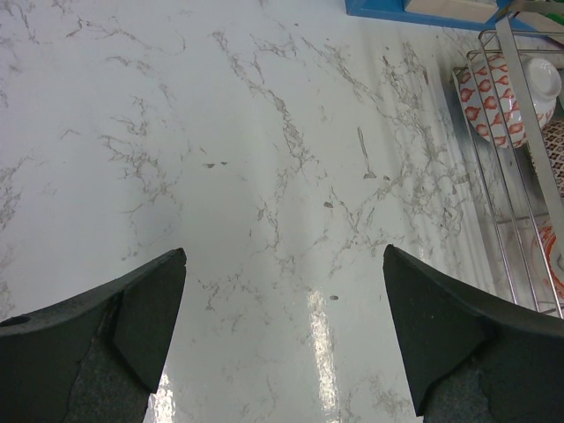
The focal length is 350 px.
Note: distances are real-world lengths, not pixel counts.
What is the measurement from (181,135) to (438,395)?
0.997 ft

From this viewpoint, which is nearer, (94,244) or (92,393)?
(92,393)

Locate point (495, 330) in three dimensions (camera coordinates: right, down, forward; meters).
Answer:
(0.042, 0.024, 0.069)

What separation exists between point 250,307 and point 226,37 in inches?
11.04

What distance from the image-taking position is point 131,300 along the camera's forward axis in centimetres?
9.9

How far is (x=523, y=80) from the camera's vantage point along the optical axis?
1.045 ft

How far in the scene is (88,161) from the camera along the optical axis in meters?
0.304

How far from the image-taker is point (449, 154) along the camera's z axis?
0.420m

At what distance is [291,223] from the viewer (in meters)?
0.346

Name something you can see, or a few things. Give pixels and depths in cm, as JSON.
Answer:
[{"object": "marble table", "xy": [220, 132], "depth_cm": 34.4}]

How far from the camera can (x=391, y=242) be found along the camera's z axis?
0.374 meters

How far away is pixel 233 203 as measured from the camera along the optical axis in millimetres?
334

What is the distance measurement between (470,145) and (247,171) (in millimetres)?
287

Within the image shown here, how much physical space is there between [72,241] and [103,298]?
0.238 metres

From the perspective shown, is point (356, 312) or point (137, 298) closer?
point (137, 298)

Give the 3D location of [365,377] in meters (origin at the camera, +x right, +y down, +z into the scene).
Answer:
(0.077, 0.162, 0.337)

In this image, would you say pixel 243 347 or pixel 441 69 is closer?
pixel 243 347

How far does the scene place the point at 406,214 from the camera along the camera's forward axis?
386 mm
